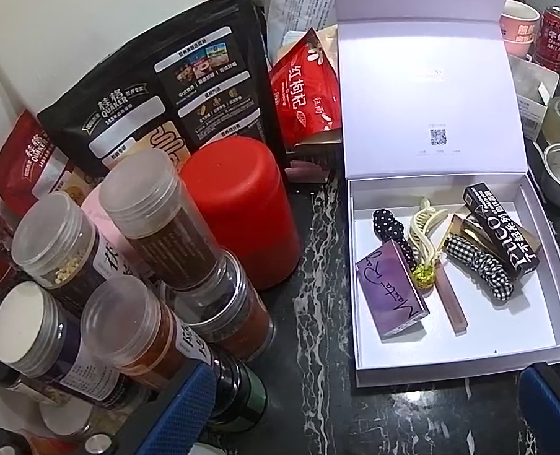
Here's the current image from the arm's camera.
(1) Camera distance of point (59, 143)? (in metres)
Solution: about 0.324m
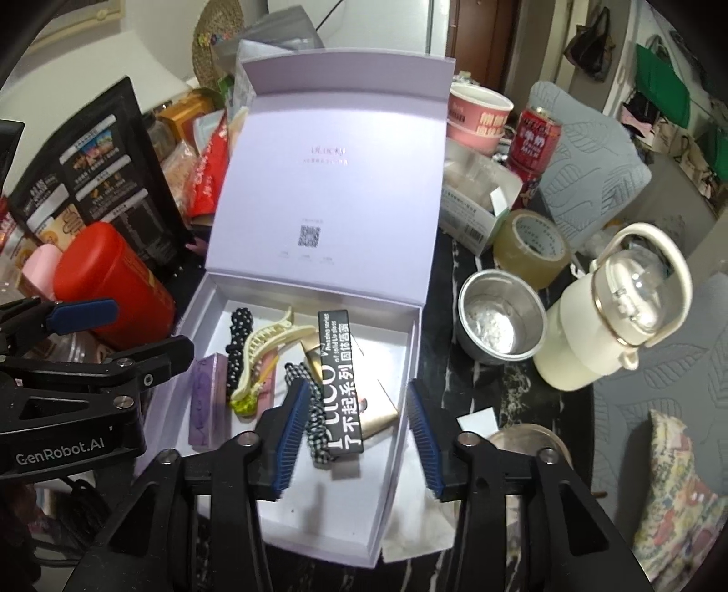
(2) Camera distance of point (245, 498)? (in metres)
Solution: about 0.052m
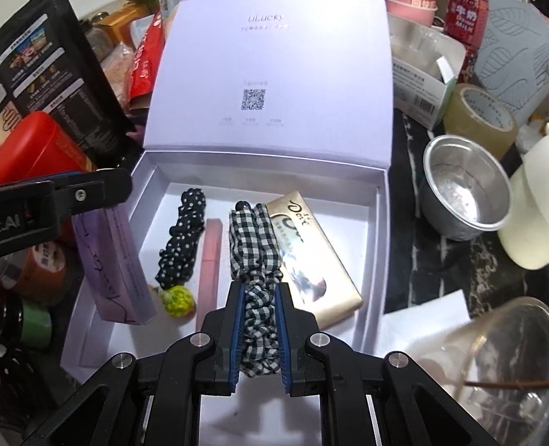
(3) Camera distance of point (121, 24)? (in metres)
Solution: about 0.284m
